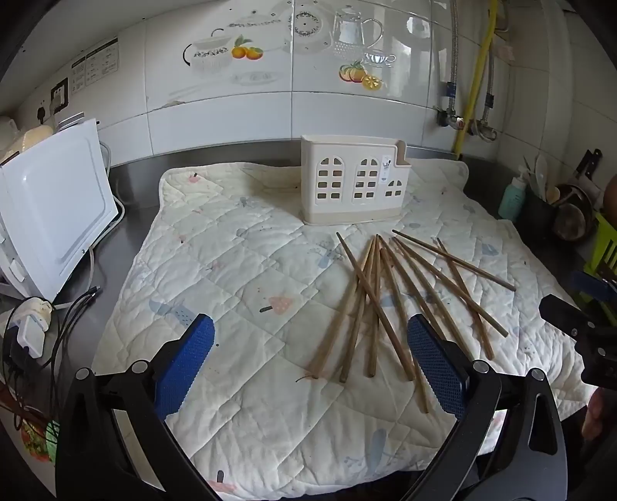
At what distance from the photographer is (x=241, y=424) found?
15.3 cm

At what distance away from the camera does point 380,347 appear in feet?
0.729

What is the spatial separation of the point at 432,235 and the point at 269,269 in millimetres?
291

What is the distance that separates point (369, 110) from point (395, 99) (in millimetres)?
76

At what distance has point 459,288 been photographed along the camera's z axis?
0.898ft

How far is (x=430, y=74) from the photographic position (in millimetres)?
411

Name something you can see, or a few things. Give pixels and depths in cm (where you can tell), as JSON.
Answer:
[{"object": "teal bottle", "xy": [512, 199], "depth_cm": 45.7}, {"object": "white quilted mat", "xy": [247, 270], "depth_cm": 30.7}, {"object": "white appliance", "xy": [58, 208]}, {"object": "cream utensil holder", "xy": [353, 181], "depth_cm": 36.7}]

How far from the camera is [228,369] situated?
0.640 feet

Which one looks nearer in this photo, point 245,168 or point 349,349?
point 349,349

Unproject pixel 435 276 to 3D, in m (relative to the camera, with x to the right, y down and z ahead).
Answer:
(0.179, 0.039, 0.306)

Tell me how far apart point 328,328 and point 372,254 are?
143 millimetres

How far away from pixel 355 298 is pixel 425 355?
0.191 m

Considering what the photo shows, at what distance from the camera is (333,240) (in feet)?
1.209

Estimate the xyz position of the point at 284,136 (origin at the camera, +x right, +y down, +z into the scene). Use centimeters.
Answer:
(-5.7, -24.8, 48.0)

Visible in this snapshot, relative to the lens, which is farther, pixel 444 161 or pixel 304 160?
pixel 444 161

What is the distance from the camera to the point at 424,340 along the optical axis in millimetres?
89

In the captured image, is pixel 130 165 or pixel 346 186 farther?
pixel 130 165

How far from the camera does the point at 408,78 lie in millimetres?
419
